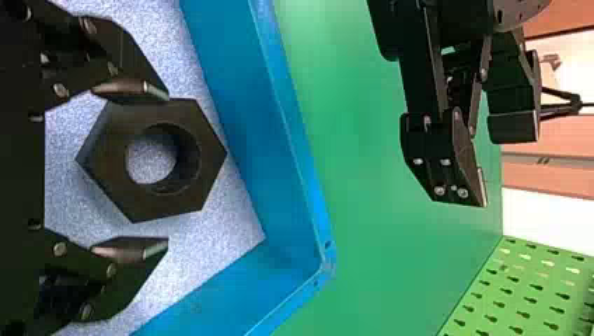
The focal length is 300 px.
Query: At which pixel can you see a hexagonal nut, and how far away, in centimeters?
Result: [107, 160], 18.9 cm
